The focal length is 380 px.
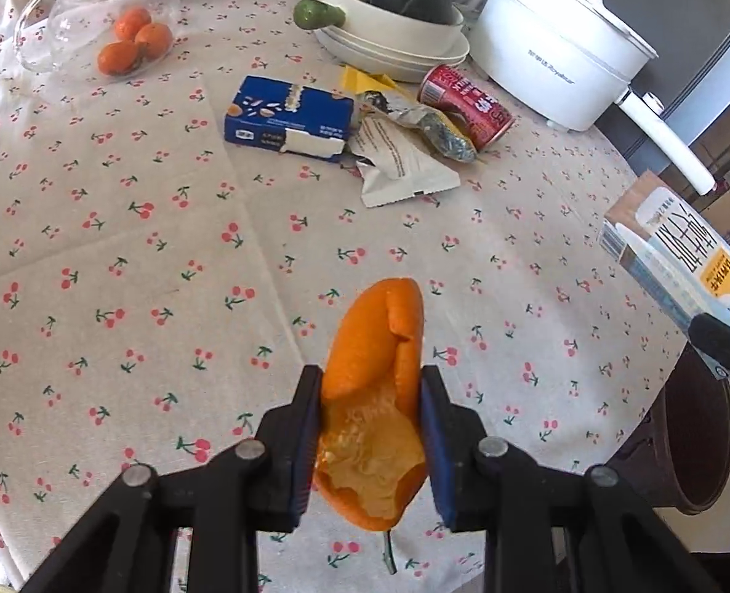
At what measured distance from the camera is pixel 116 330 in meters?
0.176

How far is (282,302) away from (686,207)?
0.775 ft

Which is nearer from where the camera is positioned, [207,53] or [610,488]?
[610,488]

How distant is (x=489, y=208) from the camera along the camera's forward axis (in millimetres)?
289

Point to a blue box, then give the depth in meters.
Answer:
(288, 119), 0.245 meters

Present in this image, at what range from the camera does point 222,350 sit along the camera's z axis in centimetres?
19.2

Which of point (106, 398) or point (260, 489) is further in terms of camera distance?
point (106, 398)

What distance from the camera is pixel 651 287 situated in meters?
0.161

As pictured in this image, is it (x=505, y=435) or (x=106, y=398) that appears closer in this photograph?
(x=106, y=398)

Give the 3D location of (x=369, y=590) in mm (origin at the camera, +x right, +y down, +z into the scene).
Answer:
(2, 154, 154)

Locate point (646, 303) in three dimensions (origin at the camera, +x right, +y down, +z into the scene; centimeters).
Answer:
(28.7, 1.0, 30.9)

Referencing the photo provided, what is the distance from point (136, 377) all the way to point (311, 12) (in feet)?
0.992

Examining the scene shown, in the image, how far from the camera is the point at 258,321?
0.205 meters

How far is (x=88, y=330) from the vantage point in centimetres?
17.0

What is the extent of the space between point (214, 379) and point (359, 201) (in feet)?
0.512

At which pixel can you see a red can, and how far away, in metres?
(466, 105), 0.285 metres

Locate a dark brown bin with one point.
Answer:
(694, 438)

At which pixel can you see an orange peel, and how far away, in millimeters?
[377, 388], 107 millimeters

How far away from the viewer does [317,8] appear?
252mm

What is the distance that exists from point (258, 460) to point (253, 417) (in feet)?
0.376

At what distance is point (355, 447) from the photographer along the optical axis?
10.0 cm

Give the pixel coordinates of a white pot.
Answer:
[565,56]
